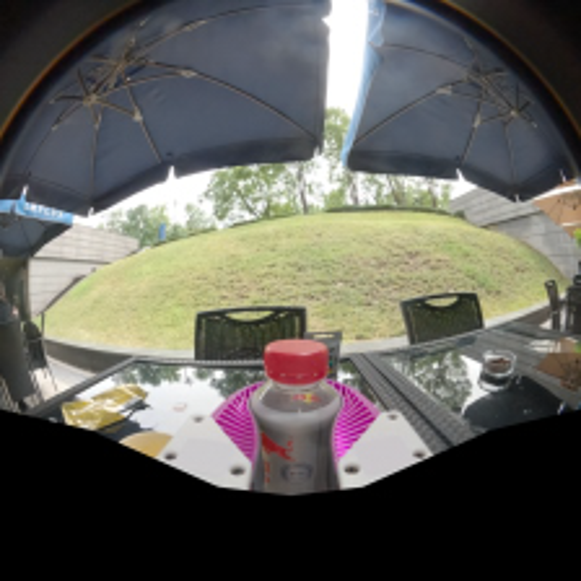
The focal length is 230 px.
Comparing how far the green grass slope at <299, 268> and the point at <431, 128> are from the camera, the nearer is the point at <431, 128>.
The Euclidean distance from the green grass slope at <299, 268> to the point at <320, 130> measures 2.49 metres.
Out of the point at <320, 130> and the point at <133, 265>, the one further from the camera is the point at <133, 265>.
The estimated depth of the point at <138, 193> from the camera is 1.68 metres.
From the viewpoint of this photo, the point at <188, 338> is 2.84 metres away.
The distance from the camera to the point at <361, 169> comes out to 1.57 metres.
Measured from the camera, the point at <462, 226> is 3.98 metres away.
